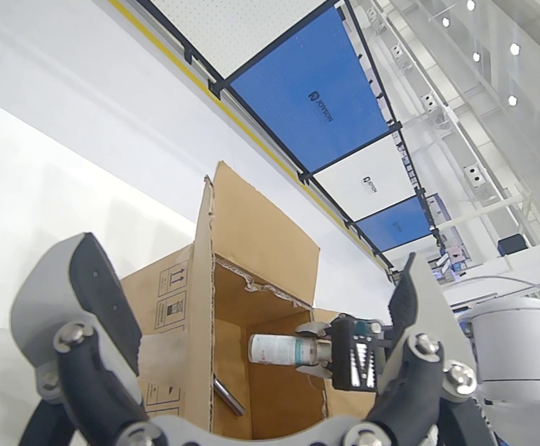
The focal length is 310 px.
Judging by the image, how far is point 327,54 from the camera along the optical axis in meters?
2.35

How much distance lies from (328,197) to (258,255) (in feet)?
11.35

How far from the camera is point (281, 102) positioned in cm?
266.3

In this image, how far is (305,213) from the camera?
3134mm

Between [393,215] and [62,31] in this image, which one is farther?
[393,215]

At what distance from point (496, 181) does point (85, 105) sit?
792.7cm

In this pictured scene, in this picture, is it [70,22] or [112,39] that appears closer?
[70,22]

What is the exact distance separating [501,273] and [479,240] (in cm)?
83.8

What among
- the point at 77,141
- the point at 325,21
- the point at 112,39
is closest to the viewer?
the point at 77,141

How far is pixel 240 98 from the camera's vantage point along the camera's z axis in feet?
8.46

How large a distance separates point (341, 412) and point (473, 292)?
7.11 meters

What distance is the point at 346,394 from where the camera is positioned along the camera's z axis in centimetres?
52.5

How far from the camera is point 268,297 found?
499 millimetres

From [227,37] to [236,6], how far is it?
0.21 m

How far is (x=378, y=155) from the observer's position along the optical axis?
331.0 cm

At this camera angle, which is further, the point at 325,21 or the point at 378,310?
the point at 378,310

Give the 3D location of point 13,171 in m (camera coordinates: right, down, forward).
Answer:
(-0.321, -0.066, 0.365)

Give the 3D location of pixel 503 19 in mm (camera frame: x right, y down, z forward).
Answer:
(4952, -4338, 6508)

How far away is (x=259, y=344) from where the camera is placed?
0.41 meters

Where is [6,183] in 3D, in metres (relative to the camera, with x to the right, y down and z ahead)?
(-0.320, -0.049, 0.352)

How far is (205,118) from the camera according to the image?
85.96 inches

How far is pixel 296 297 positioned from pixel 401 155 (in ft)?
10.55

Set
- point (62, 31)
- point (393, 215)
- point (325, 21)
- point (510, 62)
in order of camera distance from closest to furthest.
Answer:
point (62, 31) → point (325, 21) → point (393, 215) → point (510, 62)
